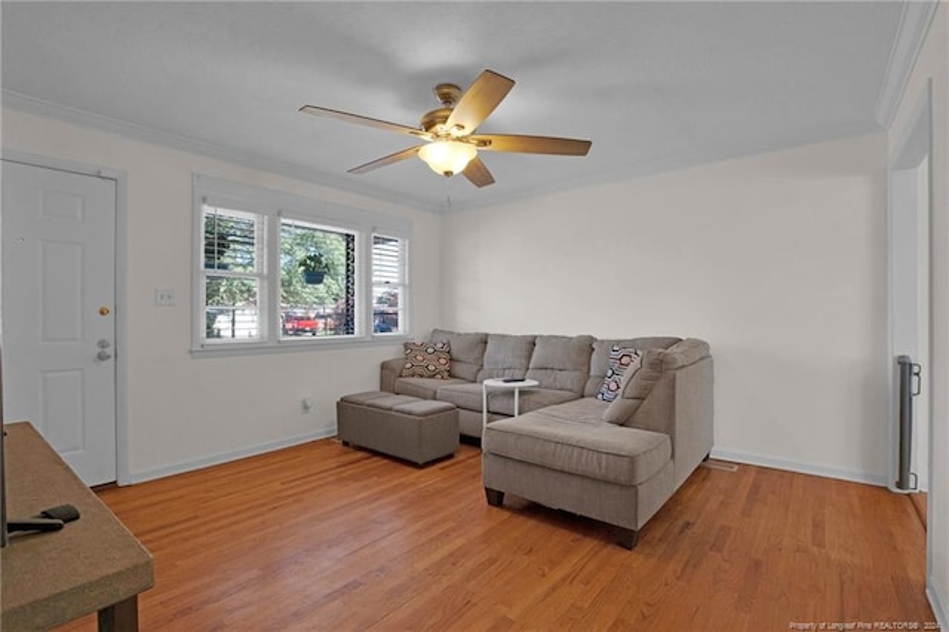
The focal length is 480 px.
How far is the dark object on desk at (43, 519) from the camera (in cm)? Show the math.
Endpoints: (7, 533), (79, 510)
Real size ≈ 12.9 cm
Size in the image = sqrt((79 - 7)^2 + (533 - 510)^2) = 76 px
Depth = focal length * real size / size in the image = 480 * 12.9 / 76 = 81.5 cm
